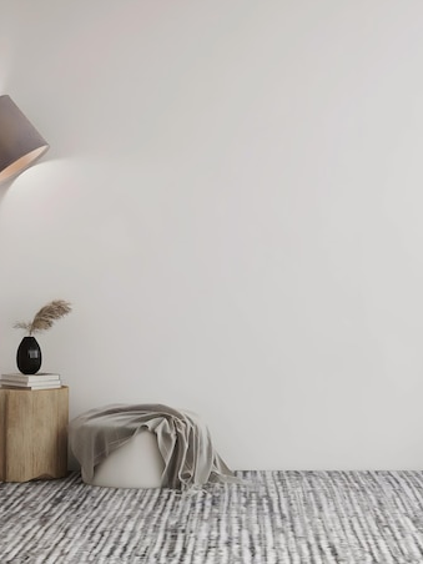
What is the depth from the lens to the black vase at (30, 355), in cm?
407.8
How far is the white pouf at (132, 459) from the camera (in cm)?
388.1
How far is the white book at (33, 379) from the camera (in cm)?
406.6
